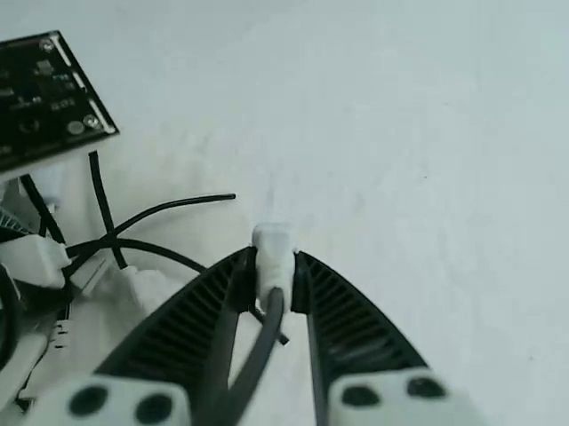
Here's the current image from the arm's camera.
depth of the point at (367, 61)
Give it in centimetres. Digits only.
30.2
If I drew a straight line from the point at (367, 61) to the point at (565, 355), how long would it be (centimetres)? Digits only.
23.0
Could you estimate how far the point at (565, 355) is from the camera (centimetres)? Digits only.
23.2
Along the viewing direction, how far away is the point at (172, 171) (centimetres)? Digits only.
25.6
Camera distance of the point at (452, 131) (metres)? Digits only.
0.284
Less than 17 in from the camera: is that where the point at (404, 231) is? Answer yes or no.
yes
